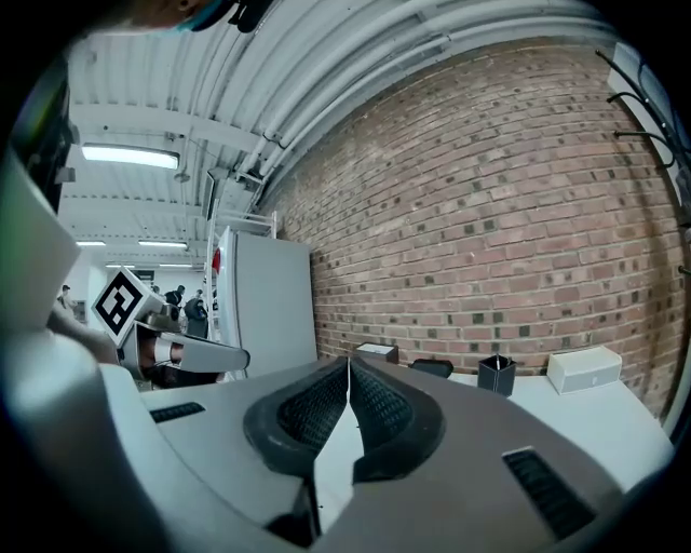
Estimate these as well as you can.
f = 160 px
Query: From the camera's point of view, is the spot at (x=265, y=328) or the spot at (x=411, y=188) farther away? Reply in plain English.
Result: The spot at (x=265, y=328) is farther.
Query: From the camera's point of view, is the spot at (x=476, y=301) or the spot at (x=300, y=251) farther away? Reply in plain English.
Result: The spot at (x=300, y=251) is farther.
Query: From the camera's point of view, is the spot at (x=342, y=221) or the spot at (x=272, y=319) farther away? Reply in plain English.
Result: The spot at (x=342, y=221) is farther.
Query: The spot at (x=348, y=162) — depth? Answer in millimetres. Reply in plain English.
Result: Close to 988 mm.
